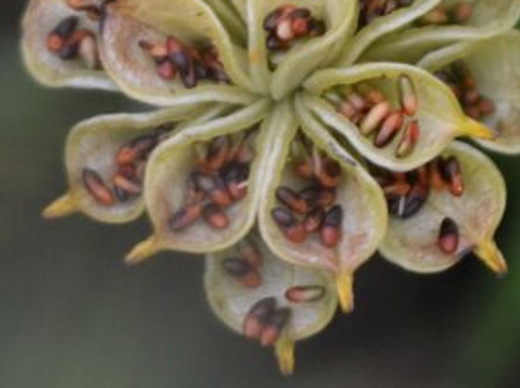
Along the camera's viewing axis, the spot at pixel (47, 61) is 9.9 cm out.
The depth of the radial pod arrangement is 9.3 cm.
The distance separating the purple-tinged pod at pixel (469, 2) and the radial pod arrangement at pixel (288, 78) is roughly 1.2 cm.
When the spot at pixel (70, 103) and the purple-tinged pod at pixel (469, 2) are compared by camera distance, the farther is the spot at pixel (70, 103).
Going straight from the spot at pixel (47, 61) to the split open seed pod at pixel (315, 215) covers 1.8 cm.
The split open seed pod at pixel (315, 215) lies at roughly 9.3 cm from the camera.
